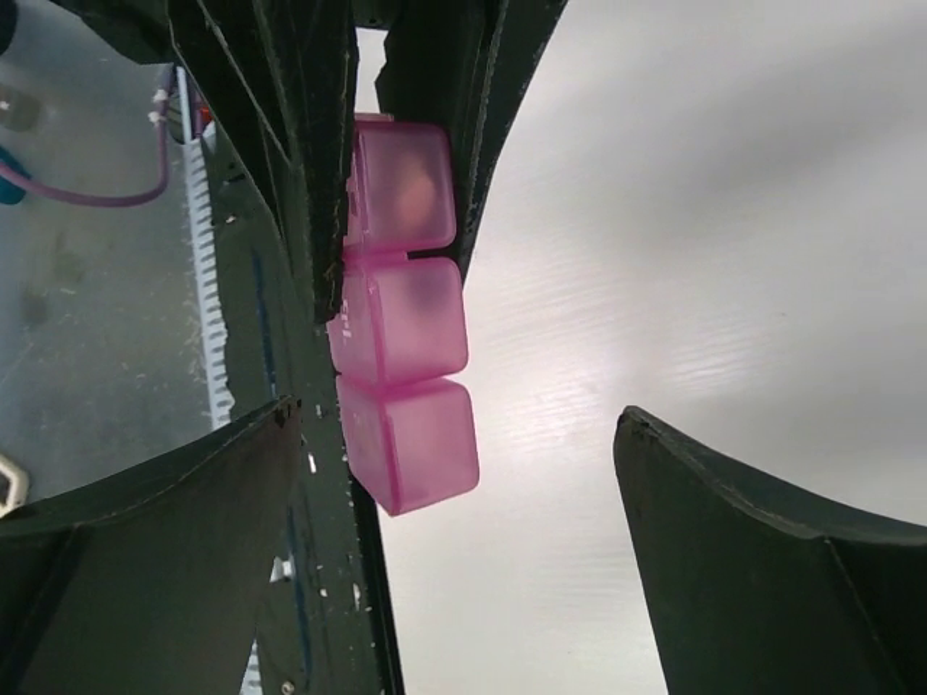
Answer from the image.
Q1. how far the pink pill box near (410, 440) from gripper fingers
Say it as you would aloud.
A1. Three centimetres

